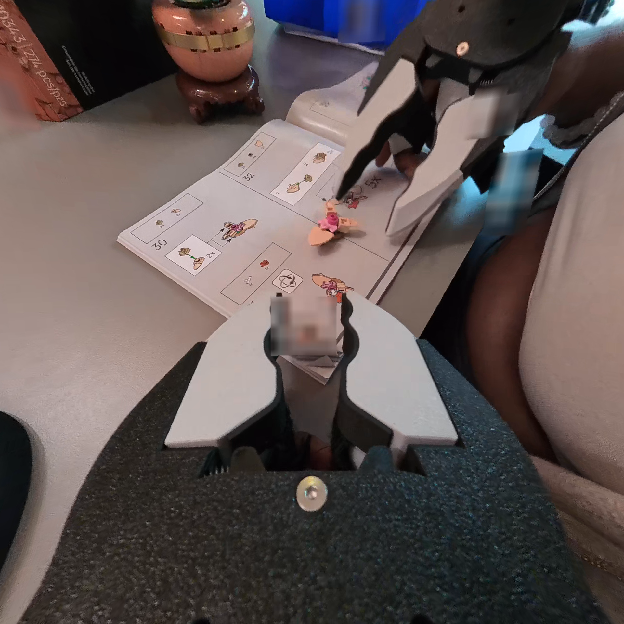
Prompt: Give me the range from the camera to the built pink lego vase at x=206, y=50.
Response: 21.2 centimeters

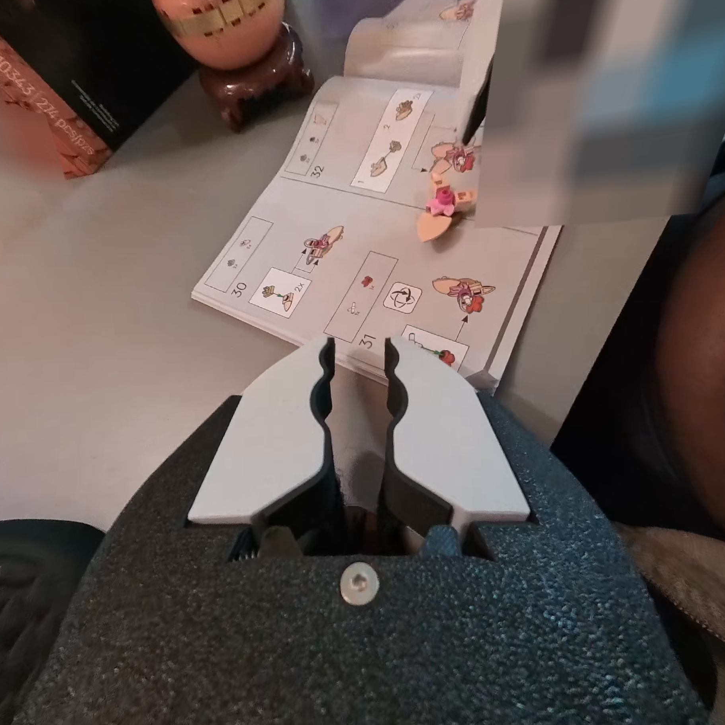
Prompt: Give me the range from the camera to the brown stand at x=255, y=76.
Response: 21.7 centimeters

